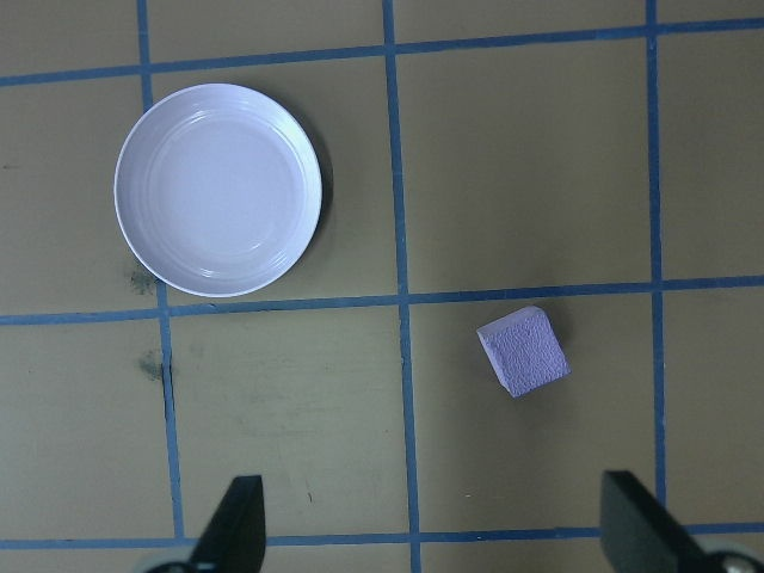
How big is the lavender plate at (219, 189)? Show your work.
True span ≈ 19.9 cm
Opposite edges: (217, 84), (217, 297)
Span in the image = 297 - 84 = 213 px
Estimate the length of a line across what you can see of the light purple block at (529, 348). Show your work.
True span ≈ 6.0 cm
Opposite edges: (492, 365), (556, 336)
Span in the image = √((556 - 492)² + (365 - 336)²) = 70 px
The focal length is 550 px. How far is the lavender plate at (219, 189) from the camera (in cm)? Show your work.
Depth = focal length × true span / span in the image = 550 × 19.9 / 213 = 51.4 cm
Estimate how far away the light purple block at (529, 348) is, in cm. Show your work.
Depth = focal length × true span / span in the image = 550 × 6.0 / 70 = 47.1 cm
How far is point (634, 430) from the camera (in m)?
0.531
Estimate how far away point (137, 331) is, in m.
0.554
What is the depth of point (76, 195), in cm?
55.1
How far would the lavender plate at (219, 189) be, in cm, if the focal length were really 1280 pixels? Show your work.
Depth = focal length × true span / span in the image = 1280 × 19.9 / 213 = 119.6 cm
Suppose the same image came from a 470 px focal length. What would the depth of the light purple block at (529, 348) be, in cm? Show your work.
Depth = focal length × true span / span in the image = 470 × 6.0 / 70 = 40.3 cm
